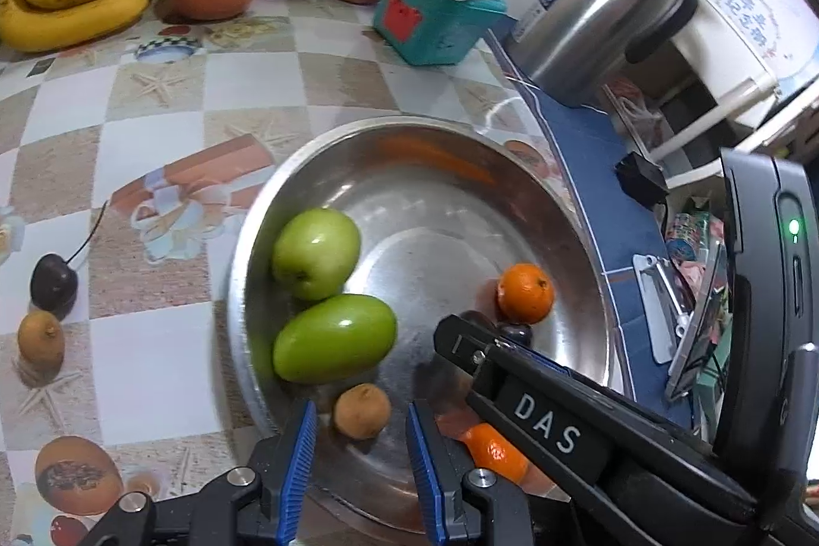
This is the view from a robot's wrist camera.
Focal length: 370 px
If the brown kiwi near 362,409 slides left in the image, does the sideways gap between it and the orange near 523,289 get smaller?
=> No
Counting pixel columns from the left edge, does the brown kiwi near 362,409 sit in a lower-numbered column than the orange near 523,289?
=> Yes
